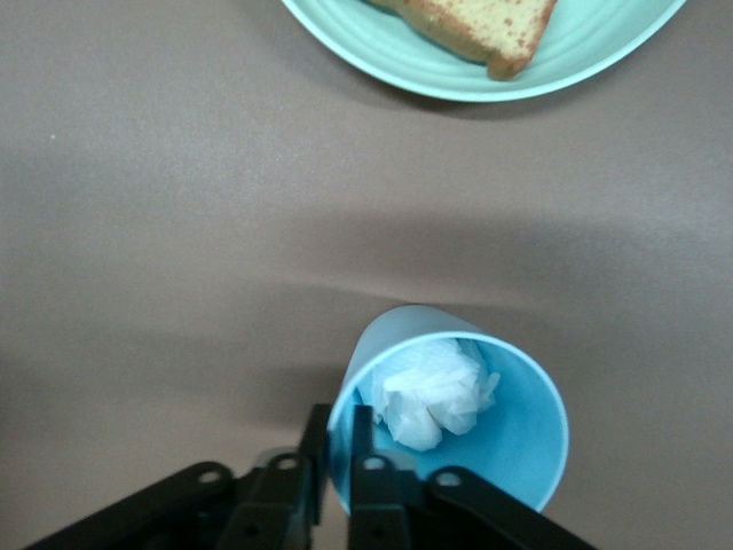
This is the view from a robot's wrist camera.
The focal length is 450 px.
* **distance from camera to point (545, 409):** 15.0 centimetres
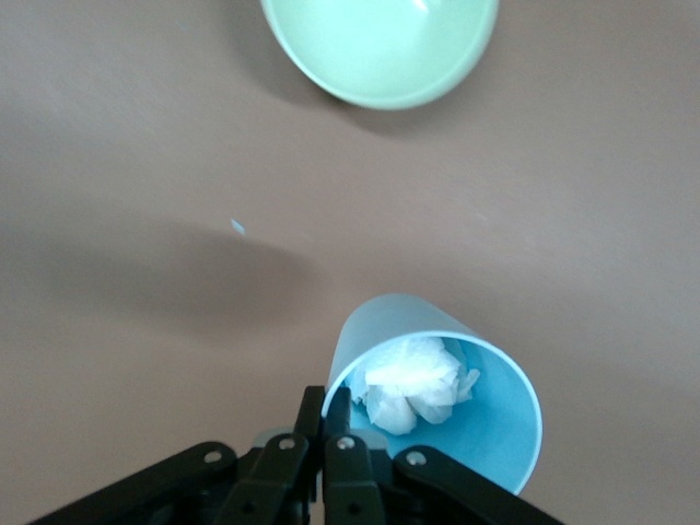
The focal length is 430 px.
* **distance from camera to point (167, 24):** 26.7 centimetres
